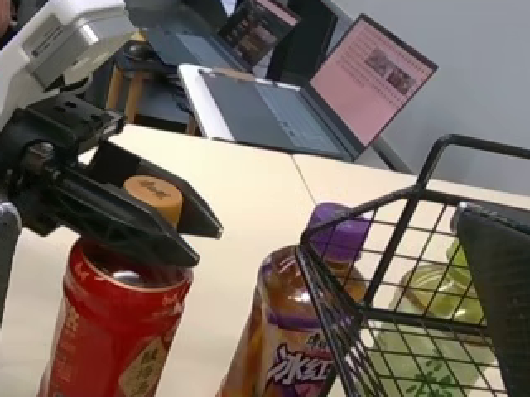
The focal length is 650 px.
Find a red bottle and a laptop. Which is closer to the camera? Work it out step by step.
Red bottle: pixel (120, 310), depth ≈ 27.2 cm
Laptop: pixel (330, 118), depth ≈ 118.8 cm
Depths: 27.2 < 118.8
Answer: red bottle
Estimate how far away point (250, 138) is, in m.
1.052
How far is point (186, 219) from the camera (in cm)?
31.1
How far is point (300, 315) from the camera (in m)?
0.298
